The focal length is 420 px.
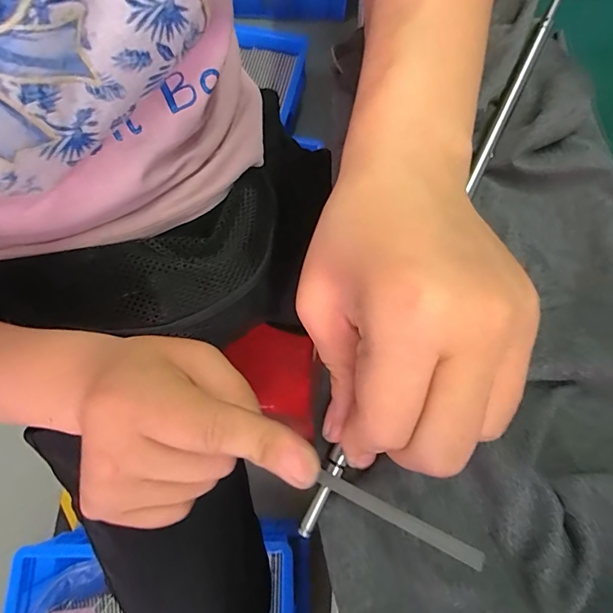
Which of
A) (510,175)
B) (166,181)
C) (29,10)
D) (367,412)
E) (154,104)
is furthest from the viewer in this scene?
(166,181)

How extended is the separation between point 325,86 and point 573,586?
3.582ft

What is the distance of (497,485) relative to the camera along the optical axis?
0.15 m

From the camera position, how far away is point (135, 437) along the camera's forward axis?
0.15 metres

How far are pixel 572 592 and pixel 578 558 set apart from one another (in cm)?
1.0

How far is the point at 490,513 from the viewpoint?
0.15m

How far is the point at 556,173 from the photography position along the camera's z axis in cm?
19.0

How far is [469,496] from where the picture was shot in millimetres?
156

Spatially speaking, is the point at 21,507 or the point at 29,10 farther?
the point at 21,507

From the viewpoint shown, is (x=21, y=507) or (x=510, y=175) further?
(x=21, y=507)

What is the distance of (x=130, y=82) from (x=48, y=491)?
2061 mm

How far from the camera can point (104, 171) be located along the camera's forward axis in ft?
0.82

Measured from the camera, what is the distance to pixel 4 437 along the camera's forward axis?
5.858ft

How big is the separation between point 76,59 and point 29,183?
0.217 ft

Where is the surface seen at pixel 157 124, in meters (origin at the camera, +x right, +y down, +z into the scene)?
(-0.091, -0.111, 0.256)

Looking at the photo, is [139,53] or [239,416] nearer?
[239,416]

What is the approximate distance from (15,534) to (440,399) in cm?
203.5

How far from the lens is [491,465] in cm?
14.9

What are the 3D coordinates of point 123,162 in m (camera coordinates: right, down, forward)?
(-0.111, -0.087, 0.254)

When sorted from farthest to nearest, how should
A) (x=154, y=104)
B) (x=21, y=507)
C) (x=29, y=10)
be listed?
1. (x=21, y=507)
2. (x=154, y=104)
3. (x=29, y=10)

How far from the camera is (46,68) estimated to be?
0.17 meters

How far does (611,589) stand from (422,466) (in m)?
0.09

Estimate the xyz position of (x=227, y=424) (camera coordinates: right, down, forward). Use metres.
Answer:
(-0.029, 0.043, 0.154)
